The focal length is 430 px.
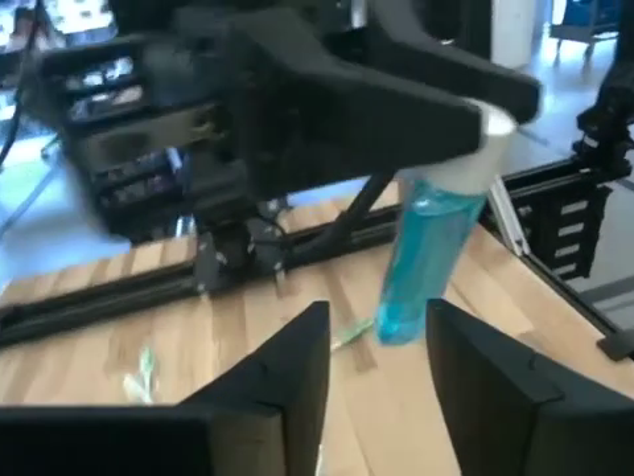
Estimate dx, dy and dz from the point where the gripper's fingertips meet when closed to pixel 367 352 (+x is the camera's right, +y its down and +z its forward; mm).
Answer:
(39, 105, 358)

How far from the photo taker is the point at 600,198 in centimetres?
65.6

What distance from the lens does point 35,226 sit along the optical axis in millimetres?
3184

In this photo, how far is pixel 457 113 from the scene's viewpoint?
107 mm

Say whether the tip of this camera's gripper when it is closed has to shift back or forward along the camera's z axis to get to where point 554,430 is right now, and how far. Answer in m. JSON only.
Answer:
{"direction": "back", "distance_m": 0.056}

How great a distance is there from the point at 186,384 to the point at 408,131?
1.454ft

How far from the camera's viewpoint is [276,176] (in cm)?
14.8

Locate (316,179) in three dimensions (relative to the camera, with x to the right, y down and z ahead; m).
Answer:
(0.000, -0.020, 0.144)

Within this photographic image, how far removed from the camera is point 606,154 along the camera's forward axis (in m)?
0.642

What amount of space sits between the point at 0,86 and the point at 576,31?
5.003 metres

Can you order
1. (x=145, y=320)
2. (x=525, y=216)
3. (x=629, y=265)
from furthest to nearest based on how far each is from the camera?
1. (x=629, y=265)
2. (x=525, y=216)
3. (x=145, y=320)

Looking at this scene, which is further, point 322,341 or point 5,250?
point 5,250

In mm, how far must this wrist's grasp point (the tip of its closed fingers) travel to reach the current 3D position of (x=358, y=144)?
52

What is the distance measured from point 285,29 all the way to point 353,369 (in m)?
0.381

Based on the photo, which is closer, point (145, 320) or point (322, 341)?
point (322, 341)

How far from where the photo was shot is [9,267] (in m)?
2.711

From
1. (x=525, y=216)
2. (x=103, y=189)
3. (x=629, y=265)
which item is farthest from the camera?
(x=629, y=265)

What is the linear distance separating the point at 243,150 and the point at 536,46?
472.8 centimetres

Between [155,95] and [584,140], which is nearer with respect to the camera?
[155,95]

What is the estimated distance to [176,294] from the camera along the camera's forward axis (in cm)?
60.9

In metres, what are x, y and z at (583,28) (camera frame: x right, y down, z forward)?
(2.365, -1.863, 3.641)

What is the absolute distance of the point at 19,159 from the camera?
13.745ft

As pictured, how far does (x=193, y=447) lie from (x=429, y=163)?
0.100 meters

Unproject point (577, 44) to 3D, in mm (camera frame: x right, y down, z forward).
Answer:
(2378, -1766, 3738)

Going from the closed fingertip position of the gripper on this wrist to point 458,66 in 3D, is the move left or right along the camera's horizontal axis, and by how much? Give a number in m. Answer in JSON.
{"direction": "right", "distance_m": 0.026}

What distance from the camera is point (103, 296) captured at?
0.634 meters

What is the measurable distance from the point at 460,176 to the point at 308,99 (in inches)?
2.03
